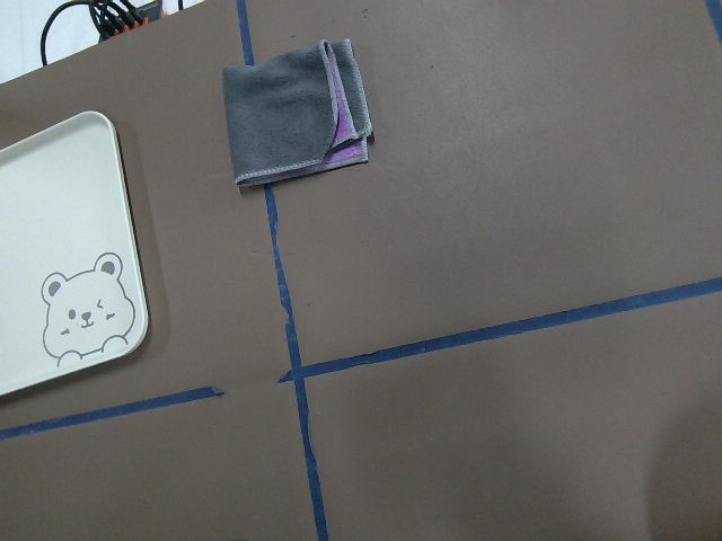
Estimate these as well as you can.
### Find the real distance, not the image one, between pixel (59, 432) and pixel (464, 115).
0.494 metres

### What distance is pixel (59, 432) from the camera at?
0.517 metres

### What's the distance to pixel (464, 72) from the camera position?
0.462 metres

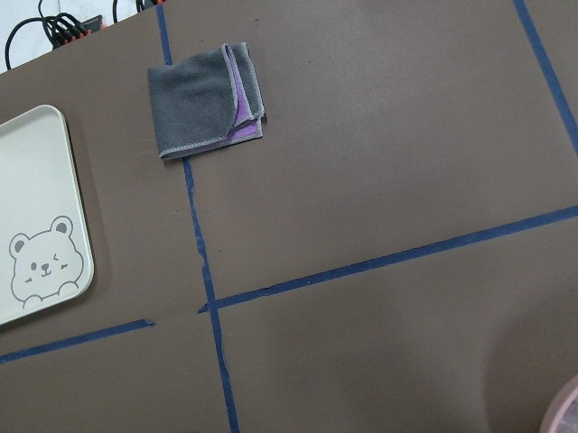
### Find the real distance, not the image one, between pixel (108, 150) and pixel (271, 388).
0.354 metres

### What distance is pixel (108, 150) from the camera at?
0.536 metres

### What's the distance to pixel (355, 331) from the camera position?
0.424 metres

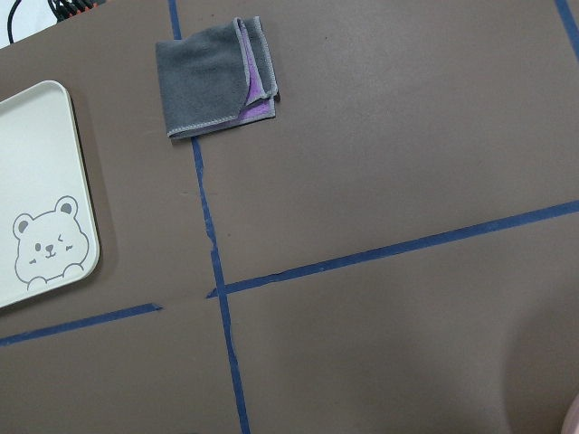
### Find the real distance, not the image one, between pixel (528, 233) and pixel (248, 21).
0.368 metres

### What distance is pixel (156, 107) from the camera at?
0.507 metres

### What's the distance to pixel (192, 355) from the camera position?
0.454 metres

